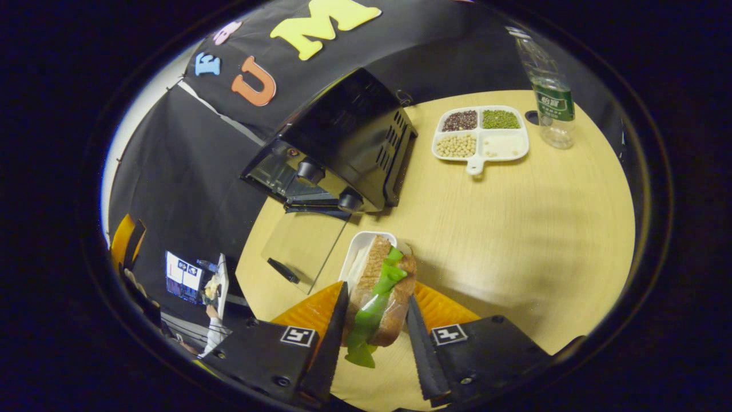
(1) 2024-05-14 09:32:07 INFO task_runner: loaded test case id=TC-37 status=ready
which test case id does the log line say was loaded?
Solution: The log shows test case TC-37 was loaded.
(2) Which one's further back, the spot at (303, 245) or the spot at pixel (362, 141)?
Solution: spot at (303, 245)
(3) Is the spot at pixel (451, 292) at a shallower depth than the sandwich at (380, 291)? Reply YES or NO.
Solution: NO.
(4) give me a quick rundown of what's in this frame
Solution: Fisheye view of a gripper at a sandwich on a light wood table, with a black toaster oven, a white divided dish of beans and grains, a plastic bottle, and coloured letters on a dark backdrop behind.
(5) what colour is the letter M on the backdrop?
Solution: The M is yellow.
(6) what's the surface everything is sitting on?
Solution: It's a table with a light wood-look top.
(7) Tell me the distance from the viewpoint to the oven at (337, 149). I need it in inches. Leave out the unit.
Solution: 7.8
